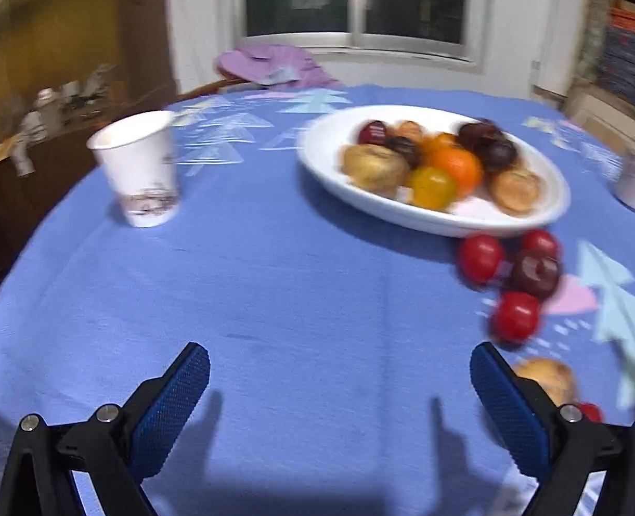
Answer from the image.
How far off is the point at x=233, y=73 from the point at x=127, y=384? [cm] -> 109.9
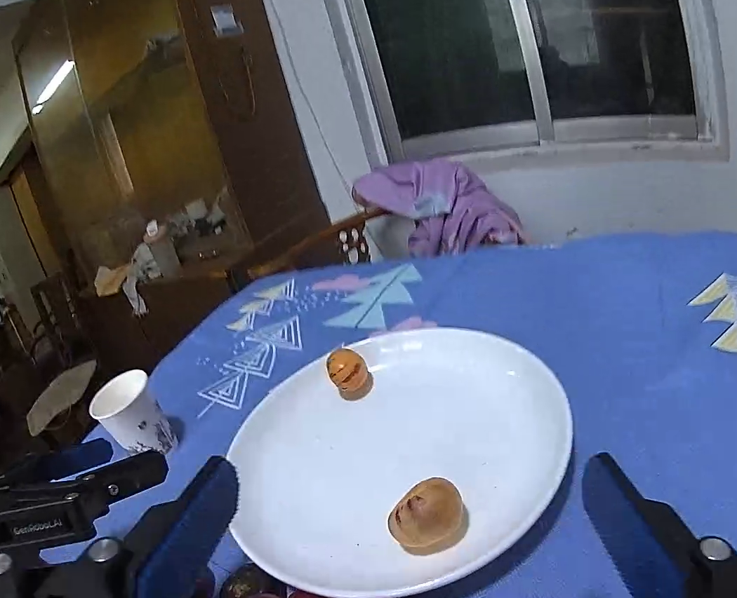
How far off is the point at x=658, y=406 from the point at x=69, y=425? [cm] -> 186.9
